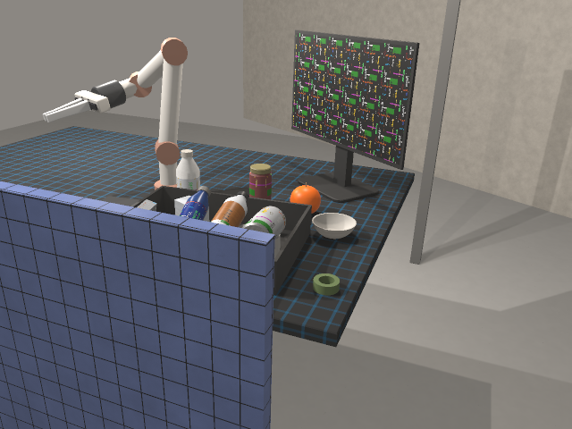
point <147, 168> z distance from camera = 166 cm
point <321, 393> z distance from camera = 200 cm
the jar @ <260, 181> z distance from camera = 134 cm
